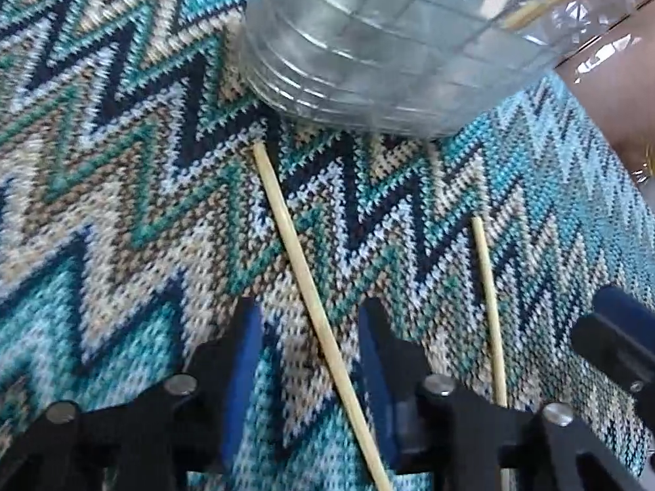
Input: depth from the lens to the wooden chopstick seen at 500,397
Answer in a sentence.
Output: The estimated depth of the wooden chopstick seen at 500,397 from the camera is 7.0 inches.
